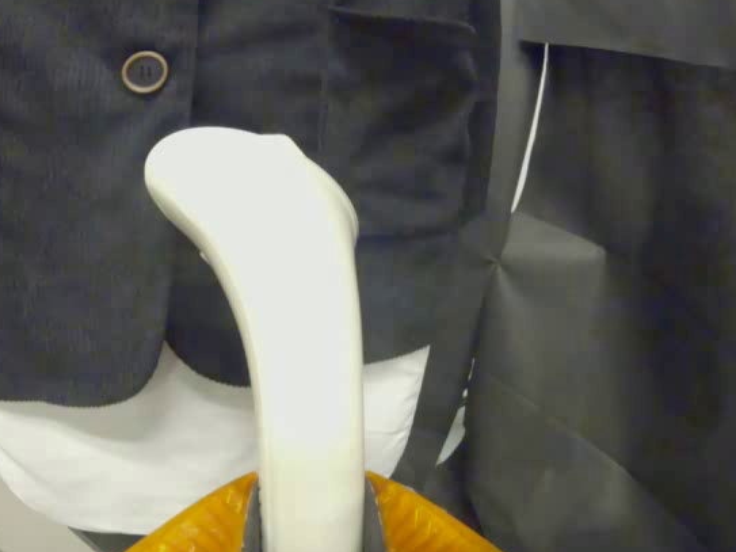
For the point at (489, 27) versus the white underlayer located at (144, 460), closer to the camera is the white underlayer located at (144, 460).
For the point at (630, 158) versus the point at (301, 509), closer to the camera is the point at (301, 509).
For the point at (534, 69) versus the point at (288, 52), closer to the camera is the point at (288, 52).
For the point at (576, 540) versus the point at (114, 491), closer to the camera is the point at (114, 491).
The 3D distance between the point at (534, 69) and the point at (576, 540) comes to 116.0 cm.
